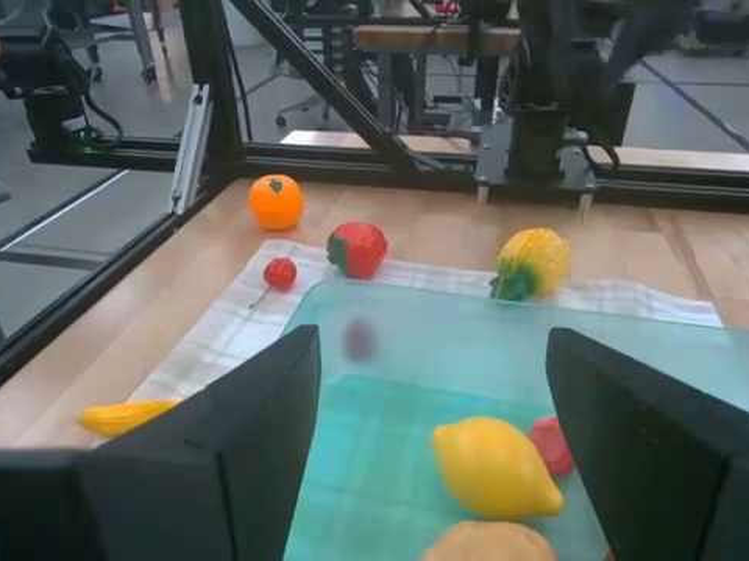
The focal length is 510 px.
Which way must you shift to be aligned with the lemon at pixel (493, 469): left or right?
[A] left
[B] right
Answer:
B
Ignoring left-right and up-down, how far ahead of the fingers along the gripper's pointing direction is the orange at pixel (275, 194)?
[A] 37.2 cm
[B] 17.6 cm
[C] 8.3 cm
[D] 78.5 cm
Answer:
A
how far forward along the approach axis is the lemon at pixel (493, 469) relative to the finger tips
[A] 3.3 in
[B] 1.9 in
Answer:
A
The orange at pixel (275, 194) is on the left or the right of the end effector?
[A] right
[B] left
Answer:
B
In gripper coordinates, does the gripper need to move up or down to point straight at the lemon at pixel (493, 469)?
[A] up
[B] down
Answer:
B
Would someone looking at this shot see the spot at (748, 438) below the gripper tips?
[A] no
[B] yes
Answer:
B
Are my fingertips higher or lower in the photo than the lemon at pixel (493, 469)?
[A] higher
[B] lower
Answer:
A
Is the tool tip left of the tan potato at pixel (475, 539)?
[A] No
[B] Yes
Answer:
B
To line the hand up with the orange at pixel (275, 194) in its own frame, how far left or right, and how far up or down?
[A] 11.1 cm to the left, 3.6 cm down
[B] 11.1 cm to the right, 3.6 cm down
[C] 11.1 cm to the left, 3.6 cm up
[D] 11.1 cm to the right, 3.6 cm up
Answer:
A
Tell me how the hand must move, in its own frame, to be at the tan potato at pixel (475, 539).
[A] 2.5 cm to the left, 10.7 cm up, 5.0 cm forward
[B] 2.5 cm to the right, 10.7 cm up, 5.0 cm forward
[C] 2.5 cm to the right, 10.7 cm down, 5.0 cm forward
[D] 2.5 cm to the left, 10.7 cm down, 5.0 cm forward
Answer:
C
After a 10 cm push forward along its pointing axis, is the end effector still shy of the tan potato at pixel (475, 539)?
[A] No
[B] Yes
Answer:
A
